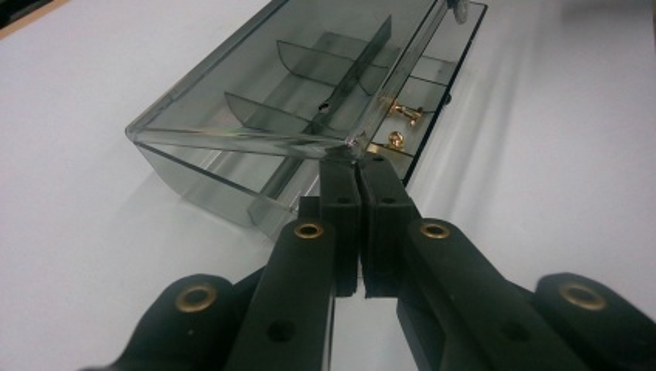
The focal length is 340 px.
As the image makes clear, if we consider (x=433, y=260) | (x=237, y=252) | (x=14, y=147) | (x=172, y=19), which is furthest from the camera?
(x=172, y=19)

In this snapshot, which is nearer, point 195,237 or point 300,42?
point 195,237

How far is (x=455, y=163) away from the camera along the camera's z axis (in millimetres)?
194

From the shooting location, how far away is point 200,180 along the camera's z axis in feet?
0.491

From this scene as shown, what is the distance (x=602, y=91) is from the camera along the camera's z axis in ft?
0.729

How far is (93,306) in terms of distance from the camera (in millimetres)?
157

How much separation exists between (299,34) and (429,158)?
138 mm

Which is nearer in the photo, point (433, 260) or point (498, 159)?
point (433, 260)

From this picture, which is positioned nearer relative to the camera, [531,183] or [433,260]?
[433,260]

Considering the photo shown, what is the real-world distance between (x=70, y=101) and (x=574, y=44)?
381 millimetres

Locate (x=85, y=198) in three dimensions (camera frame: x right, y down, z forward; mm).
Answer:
(-141, 8, 194)

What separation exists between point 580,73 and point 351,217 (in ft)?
0.809

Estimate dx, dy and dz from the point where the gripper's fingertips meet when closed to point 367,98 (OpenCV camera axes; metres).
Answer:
(0.016, -0.060, 0.112)

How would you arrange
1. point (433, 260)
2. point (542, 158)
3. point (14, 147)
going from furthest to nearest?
point (14, 147), point (542, 158), point (433, 260)

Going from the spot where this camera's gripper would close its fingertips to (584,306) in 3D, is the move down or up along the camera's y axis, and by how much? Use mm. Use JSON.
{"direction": "down", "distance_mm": 18}

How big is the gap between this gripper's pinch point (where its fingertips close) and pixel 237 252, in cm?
8.6

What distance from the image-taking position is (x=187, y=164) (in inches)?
5.65

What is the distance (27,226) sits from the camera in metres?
0.185

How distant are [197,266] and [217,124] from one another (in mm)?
85

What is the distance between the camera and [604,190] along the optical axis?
0.586ft

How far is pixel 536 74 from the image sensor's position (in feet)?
0.771

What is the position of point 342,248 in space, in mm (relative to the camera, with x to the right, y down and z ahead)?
(3, 15, 80)

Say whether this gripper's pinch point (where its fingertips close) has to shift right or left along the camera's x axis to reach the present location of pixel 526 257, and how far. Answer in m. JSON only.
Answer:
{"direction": "right", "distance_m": 0.085}

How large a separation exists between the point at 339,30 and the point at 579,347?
0.265 metres

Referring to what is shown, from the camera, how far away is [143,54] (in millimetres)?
276

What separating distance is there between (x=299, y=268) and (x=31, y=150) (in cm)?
24.9

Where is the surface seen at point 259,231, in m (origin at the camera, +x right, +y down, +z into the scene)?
(-0.036, 0.024, 0.176)
